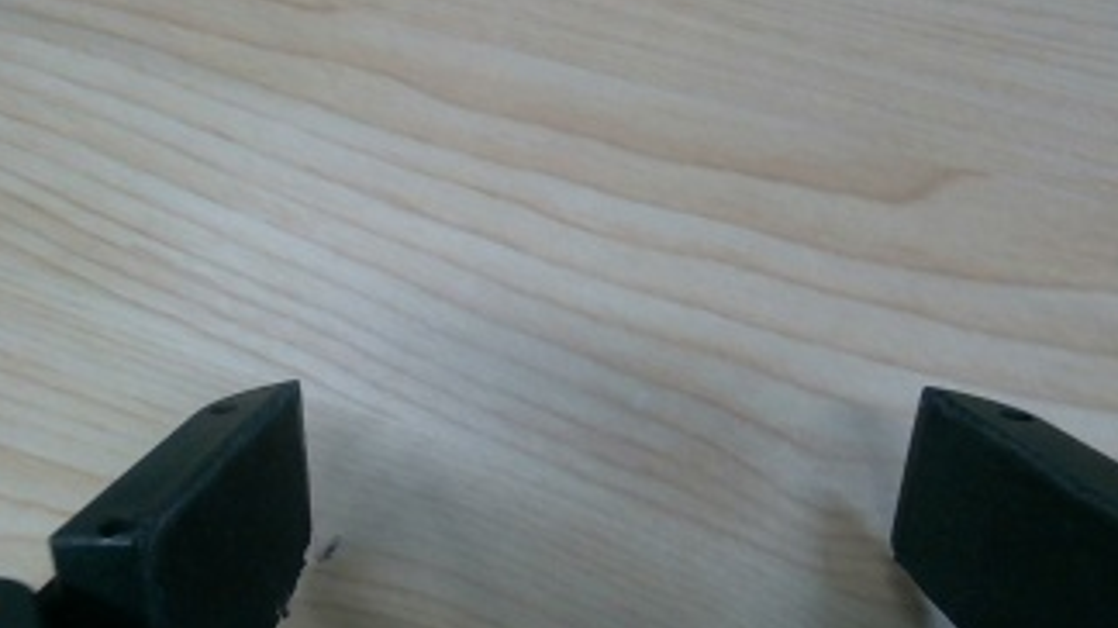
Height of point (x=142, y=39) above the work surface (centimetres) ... 0.0
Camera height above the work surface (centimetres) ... 10.6
